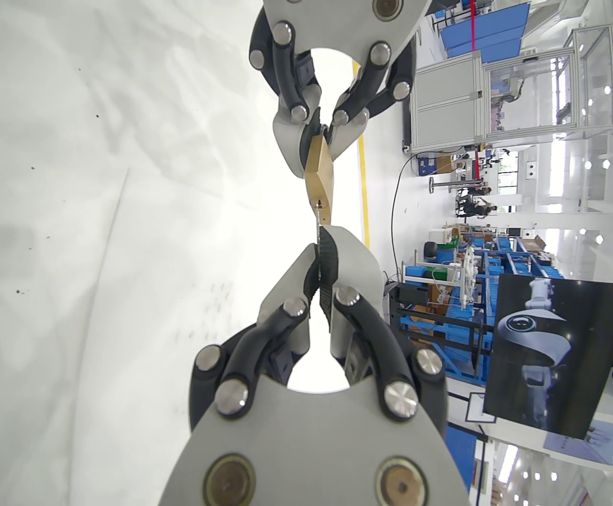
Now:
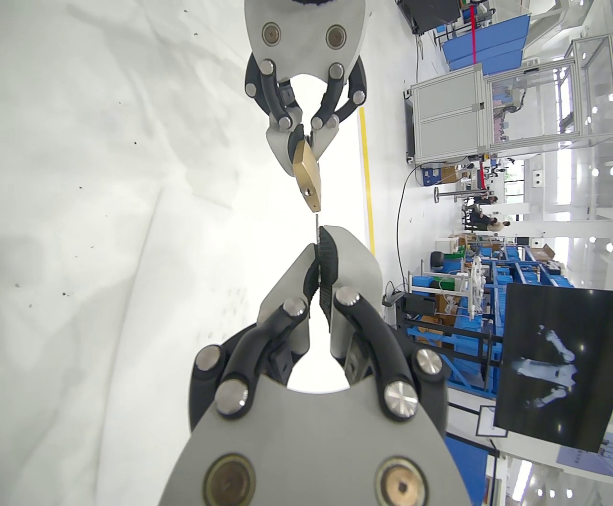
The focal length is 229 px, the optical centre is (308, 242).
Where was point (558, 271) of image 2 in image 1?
[549, 262]
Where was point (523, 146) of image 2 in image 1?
[519, 137]
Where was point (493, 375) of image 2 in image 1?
[484, 363]
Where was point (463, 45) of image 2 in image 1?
[462, 32]
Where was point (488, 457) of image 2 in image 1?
[477, 441]
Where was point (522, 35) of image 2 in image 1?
[521, 24]
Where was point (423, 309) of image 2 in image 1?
[416, 299]
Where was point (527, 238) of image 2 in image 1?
[518, 230]
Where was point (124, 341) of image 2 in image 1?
[90, 344]
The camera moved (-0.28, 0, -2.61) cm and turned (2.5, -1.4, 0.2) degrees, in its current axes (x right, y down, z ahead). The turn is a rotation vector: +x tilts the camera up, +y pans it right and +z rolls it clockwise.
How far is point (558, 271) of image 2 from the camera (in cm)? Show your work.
Same point in image 1: (549, 262)
Lens distortion: too large to triangulate
Depth ≈ 377.8 cm
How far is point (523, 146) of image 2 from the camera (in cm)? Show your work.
Same point in image 1: (519, 137)
Lens distortion: too large to triangulate
Depth ≈ 223.5 cm
